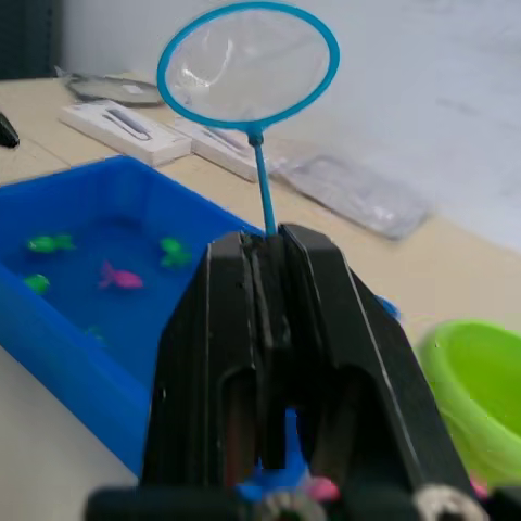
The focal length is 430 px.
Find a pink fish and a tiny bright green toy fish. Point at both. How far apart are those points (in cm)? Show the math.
Pink fish: at (124, 279), depth ~ 38.4 cm
Tiny bright green toy fish: at (45, 243), depth ~ 37.5 cm
Gap across the image ~ 7.6 cm
Depth gap = 38.4 - 37.5 = 0.9 cm
Total distance = sqrt(gap across the image**2 + depth gap**2) = sqrt(7.6**2 + 0.9**2) = 7.7 cm
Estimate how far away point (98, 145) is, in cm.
65.4
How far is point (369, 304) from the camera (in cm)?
6.7
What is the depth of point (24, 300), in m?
0.258
